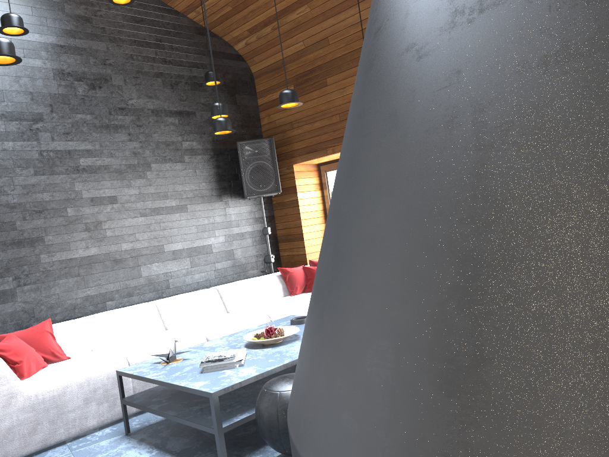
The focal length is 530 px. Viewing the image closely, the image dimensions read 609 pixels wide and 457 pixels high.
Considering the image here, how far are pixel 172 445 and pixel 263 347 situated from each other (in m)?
0.81

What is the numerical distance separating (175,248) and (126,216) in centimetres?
68

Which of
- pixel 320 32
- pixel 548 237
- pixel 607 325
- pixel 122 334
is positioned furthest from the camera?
pixel 320 32

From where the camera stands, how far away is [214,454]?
2.97 meters

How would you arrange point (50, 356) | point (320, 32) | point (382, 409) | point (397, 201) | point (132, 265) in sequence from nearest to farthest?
point (382, 409) → point (397, 201) → point (50, 356) → point (132, 265) → point (320, 32)

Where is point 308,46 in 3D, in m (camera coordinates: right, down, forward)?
(0.05, -2.17, 6.32)

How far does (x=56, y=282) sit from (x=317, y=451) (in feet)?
16.7

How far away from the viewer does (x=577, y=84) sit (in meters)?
0.46

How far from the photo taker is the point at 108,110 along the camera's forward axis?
5.63m

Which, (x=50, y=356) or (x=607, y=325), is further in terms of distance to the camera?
(x=50, y=356)

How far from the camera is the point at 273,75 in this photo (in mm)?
6824

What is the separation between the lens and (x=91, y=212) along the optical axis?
540cm

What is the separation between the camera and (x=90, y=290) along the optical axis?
5.33 meters

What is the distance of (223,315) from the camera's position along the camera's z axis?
5063mm

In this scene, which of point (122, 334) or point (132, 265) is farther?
point (132, 265)

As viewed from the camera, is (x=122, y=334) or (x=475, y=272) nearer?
(x=475, y=272)

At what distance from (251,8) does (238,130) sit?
4.85 feet

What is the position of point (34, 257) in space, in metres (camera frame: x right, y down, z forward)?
(-2.55, 0.28, 4.99)

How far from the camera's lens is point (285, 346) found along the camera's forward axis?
3466 mm

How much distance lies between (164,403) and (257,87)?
4832mm

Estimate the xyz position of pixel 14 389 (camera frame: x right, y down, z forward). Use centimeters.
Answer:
(-181, 101, 328)

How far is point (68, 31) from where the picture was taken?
5408mm

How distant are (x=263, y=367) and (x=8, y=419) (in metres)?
1.64
